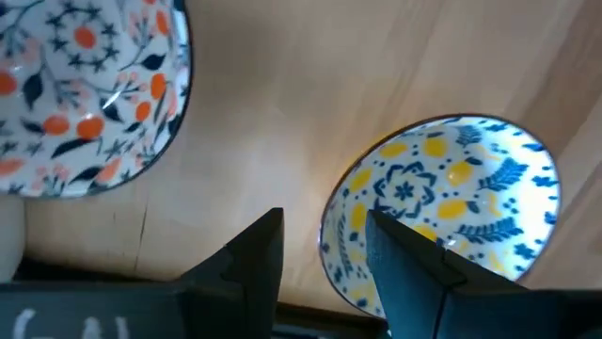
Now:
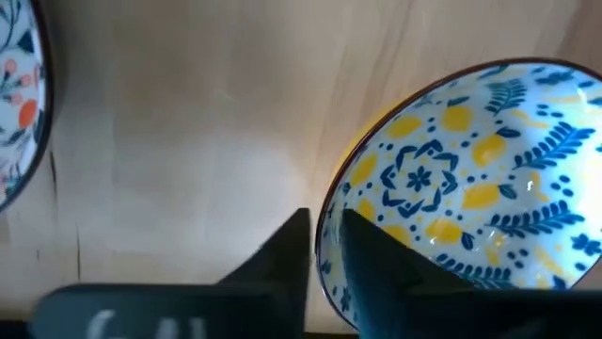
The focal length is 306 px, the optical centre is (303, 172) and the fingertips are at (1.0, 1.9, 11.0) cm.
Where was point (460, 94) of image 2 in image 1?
[436, 130]
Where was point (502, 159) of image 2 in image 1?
[470, 181]
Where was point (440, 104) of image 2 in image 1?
[422, 135]
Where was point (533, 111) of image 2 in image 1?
[489, 147]
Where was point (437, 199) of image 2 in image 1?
[418, 208]
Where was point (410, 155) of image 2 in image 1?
[398, 172]
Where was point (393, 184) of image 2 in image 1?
[383, 193]
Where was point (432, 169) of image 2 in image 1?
[414, 184]
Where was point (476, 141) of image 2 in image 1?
[450, 165]
